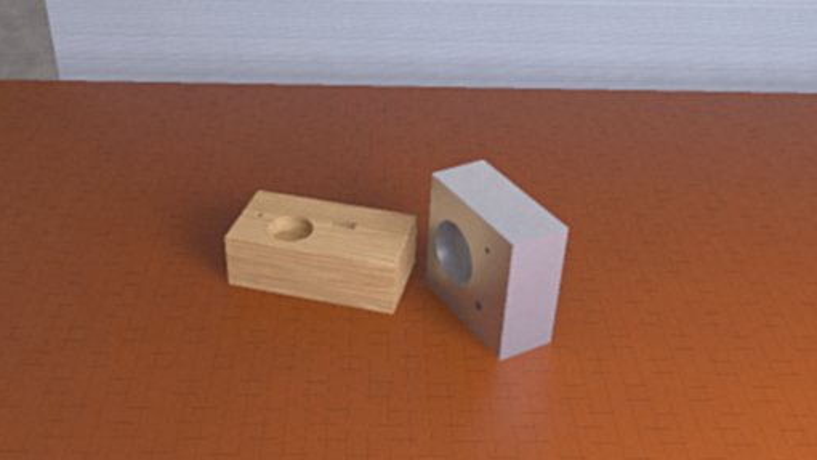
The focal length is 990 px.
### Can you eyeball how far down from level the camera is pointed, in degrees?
34 degrees

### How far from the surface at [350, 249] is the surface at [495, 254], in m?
0.094 meters

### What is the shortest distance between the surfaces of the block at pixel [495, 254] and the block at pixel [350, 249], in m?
0.012 meters

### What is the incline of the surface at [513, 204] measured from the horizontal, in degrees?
0 degrees

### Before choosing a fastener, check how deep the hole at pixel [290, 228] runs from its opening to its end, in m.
0.010 meters

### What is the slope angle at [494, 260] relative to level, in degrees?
90 degrees

